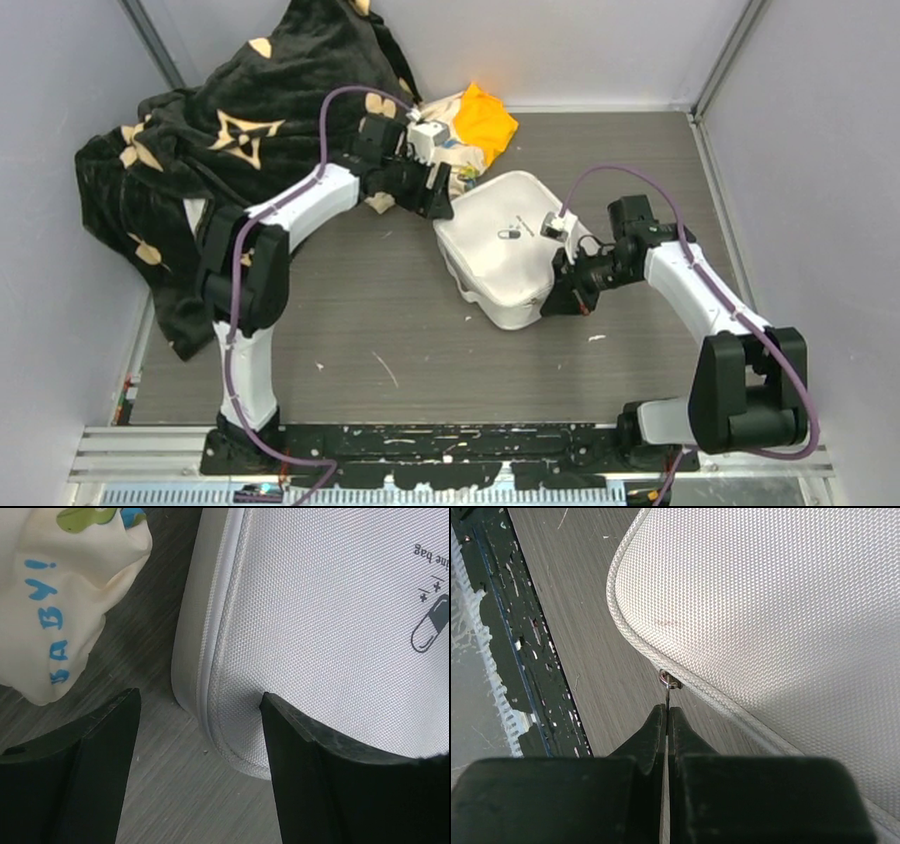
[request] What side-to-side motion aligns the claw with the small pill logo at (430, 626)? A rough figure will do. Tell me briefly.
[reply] Close to 139 mm to the right.
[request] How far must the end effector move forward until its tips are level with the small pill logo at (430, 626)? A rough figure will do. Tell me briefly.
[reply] About 49 mm along the axis.
